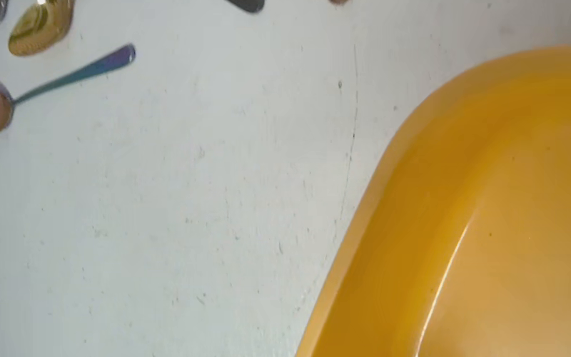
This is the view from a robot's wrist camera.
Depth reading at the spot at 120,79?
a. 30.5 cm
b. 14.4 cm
a. 30.5 cm
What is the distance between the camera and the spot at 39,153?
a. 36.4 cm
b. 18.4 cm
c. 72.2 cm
a. 36.4 cm
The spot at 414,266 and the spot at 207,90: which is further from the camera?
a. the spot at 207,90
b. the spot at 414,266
a. the spot at 207,90
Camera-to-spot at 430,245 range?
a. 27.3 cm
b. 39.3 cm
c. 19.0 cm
c. 19.0 cm
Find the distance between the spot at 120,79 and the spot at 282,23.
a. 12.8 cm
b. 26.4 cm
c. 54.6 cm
a. 12.8 cm
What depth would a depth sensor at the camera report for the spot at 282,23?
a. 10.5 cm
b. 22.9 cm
b. 22.9 cm
